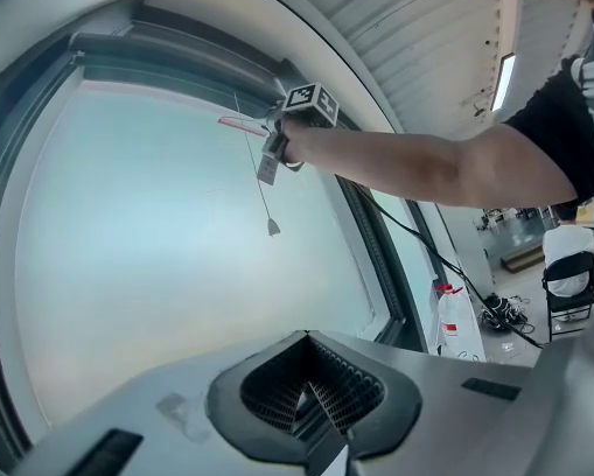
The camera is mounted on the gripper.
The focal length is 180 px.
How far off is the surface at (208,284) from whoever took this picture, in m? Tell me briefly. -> Roughly 0.26 m.
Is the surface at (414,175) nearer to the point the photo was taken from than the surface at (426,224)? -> yep
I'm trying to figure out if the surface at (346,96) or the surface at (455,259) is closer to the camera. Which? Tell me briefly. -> Looks like the surface at (346,96).
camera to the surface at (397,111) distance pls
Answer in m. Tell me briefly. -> 1.80 m or so.
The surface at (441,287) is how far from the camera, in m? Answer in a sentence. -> It's 1.15 m away.
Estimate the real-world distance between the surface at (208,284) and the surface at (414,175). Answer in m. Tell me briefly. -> Looks like 0.35 m.
